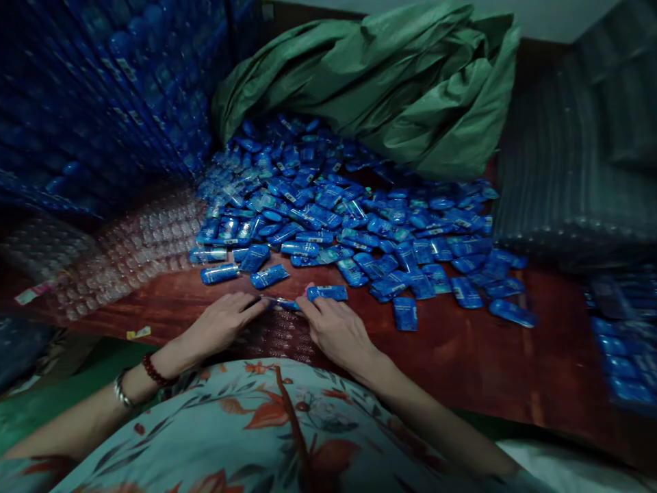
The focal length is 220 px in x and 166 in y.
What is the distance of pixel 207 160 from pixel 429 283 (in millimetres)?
540

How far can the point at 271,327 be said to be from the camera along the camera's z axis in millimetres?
360

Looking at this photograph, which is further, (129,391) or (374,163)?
(374,163)

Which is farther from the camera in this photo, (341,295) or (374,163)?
(374,163)

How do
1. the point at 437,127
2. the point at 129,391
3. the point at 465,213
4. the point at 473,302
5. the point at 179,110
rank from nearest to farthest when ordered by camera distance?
the point at 129,391, the point at 179,110, the point at 437,127, the point at 473,302, the point at 465,213

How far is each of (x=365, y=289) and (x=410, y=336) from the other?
0.400ft

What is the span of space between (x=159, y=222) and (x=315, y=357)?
41.7cm

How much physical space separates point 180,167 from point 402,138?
0.409 meters

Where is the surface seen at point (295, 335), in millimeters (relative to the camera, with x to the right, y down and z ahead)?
(-57, 201, 367)

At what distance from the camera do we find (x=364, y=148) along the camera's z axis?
0.521 meters

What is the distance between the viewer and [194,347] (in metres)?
0.234

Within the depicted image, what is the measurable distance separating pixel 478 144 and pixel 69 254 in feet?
2.304

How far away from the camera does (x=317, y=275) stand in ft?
1.369

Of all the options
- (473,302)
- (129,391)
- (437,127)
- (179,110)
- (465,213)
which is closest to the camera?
(129,391)

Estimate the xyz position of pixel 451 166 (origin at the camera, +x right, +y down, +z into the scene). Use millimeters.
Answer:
(195, -175, 418)

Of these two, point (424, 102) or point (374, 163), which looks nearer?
point (424, 102)

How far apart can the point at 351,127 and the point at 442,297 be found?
17.55 inches

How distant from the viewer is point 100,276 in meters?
0.296

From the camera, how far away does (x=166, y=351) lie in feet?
0.746

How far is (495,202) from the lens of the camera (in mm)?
573

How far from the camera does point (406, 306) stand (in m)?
0.418

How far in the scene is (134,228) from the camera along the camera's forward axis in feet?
1.139

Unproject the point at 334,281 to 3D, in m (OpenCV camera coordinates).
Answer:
(0.009, 0.088, 0.423)
